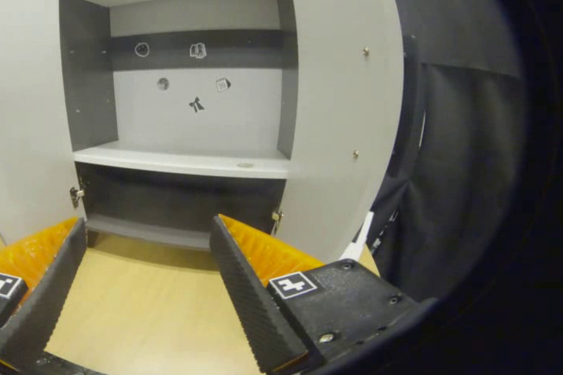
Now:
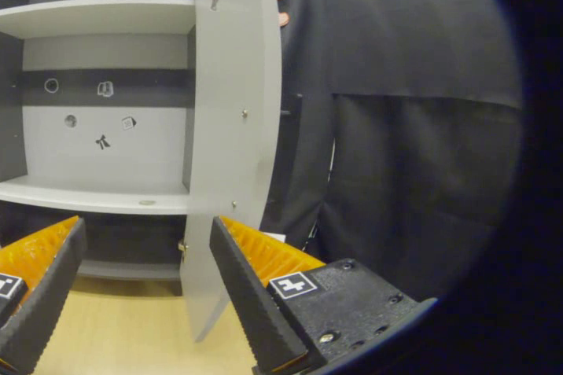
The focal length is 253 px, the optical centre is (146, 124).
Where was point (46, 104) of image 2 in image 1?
[137, 68]
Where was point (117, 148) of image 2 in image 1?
[212, 110]
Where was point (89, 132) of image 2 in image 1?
[182, 95]
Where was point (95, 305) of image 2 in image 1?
[171, 279]
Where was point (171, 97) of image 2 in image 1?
[265, 57]
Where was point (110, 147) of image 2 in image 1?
[204, 109]
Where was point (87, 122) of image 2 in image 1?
[180, 84]
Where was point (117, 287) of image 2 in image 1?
[200, 256]
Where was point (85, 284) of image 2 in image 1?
[166, 255]
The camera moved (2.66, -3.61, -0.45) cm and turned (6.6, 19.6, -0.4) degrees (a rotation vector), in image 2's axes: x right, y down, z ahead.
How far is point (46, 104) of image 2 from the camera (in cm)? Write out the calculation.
Match in image 1: (137, 68)
Lens distortion: too large to triangulate
Estimated depth ~ 73.2 cm
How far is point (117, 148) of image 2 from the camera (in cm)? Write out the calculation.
Match in image 1: (212, 110)
Lens distortion: small
Without the rotation = (212, 110) rotated by (-6.6, -19.6, 0.4) degrees = (124, 140)
Parallax in y = 140 - 148 = -8 px, too small to triangulate
Estimated depth ~ 75.4 cm
